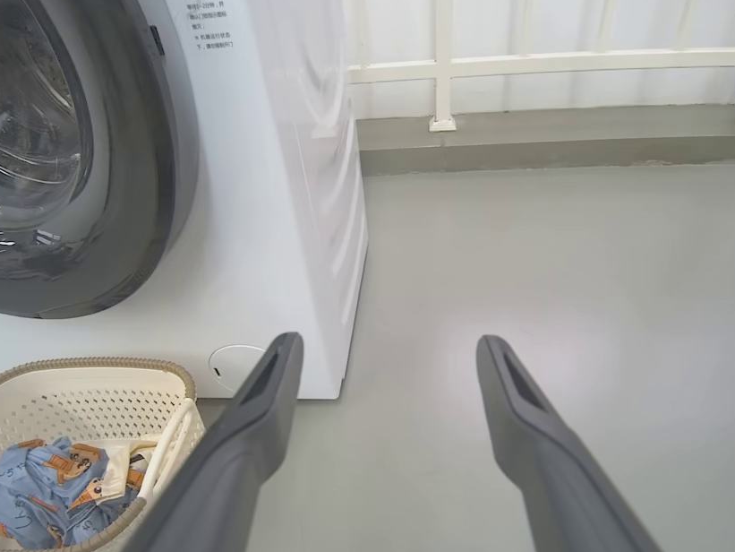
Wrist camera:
Camera distance of point (644, 439)?
about 0.517 m
Need to know the nearer one: point (453, 312) or point (149, 92).
point (149, 92)
Determine whether point (118, 120) or point (611, 361) is closer to the camera.
point (118, 120)
depth from camera for point (406, 210)
about 1.025 m
Does the gap between the lens and point (611, 104) exceed 2.7 m? Answer yes or no.
no
